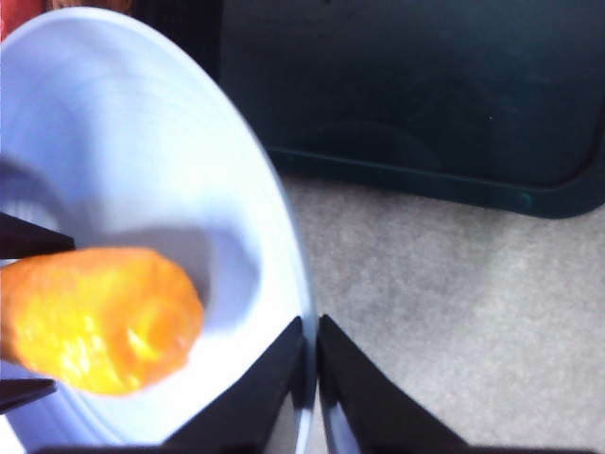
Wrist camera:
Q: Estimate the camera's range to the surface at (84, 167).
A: ~17.1 cm
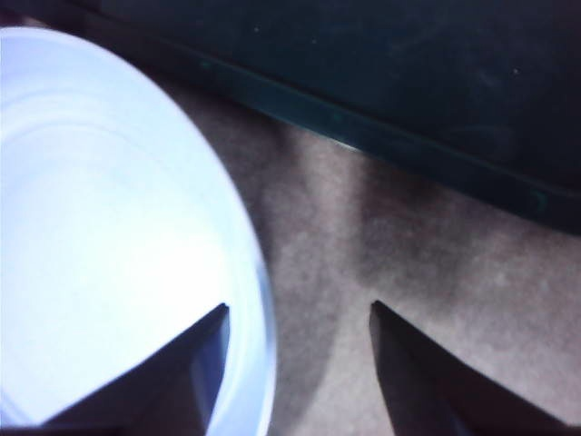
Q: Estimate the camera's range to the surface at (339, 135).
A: ~12.7 cm
